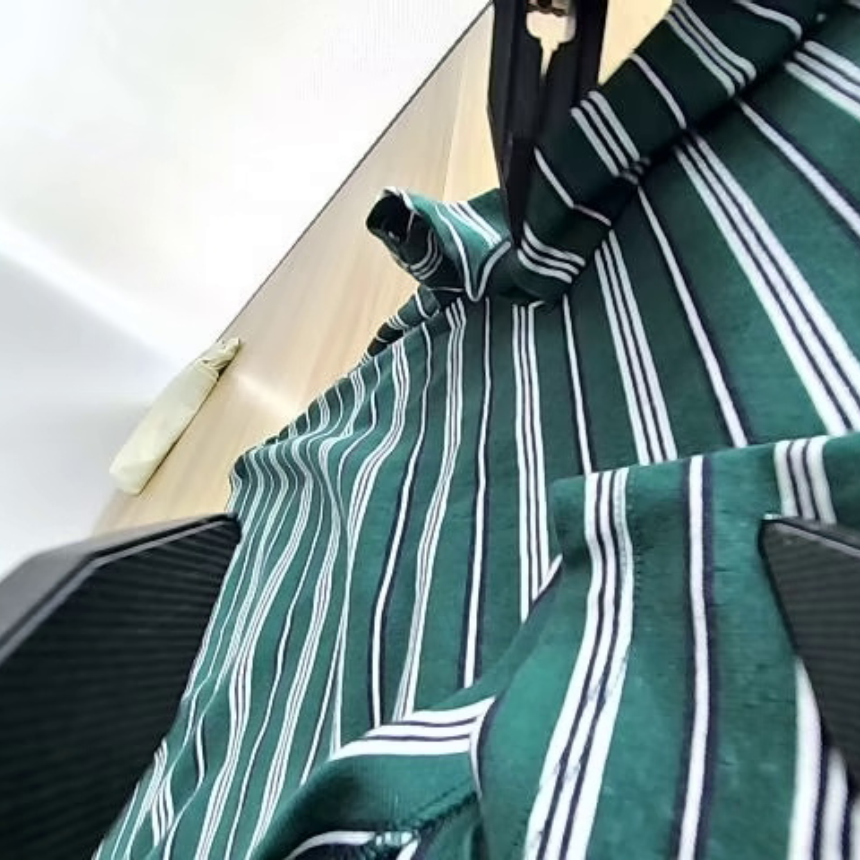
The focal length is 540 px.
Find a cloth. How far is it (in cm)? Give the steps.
Pixel: (178, 404)
Opposite edges: (118, 488), (224, 339)
Size in the image = sqrt((224 - 118)**2 + (488 - 339)**2) = 183 px
True size ~ 22.5 cm
Distance from the camera = focal length * true size / size in the image = 540 * 22.5 / 183 = 66.4 cm
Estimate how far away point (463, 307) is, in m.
0.265
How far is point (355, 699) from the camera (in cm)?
17.5
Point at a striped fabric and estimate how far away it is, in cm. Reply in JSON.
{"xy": [611, 430], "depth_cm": 15.5}
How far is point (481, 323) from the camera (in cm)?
24.3
